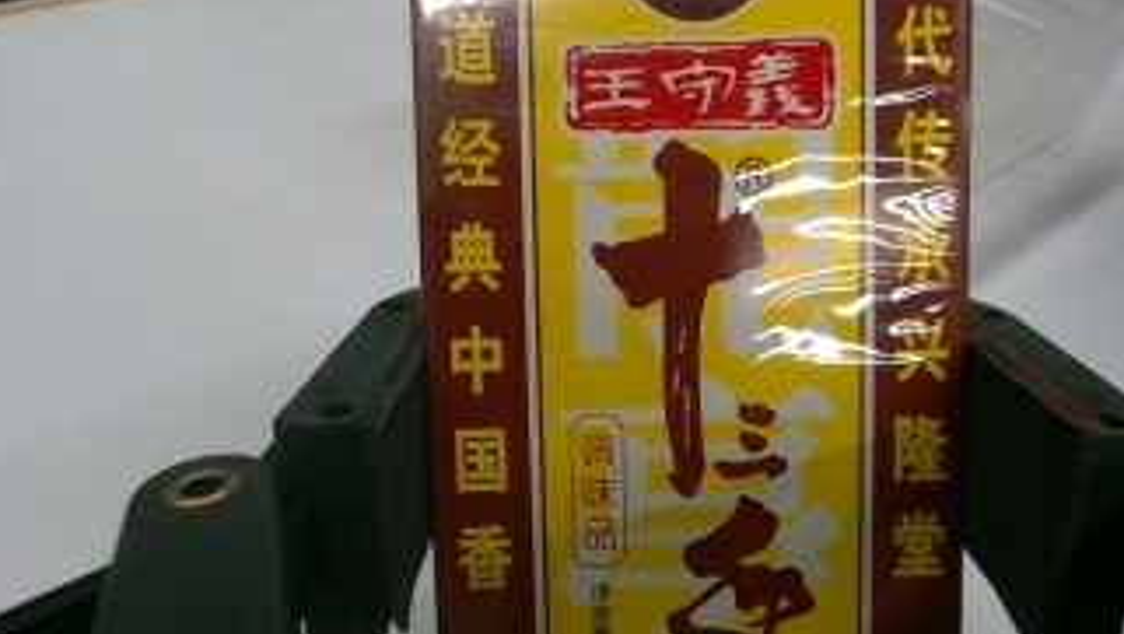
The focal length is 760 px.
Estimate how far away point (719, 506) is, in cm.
7.8
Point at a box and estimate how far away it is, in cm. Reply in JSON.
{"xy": [695, 33], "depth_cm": 7.3}
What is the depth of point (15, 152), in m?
0.281
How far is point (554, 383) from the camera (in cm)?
7.7
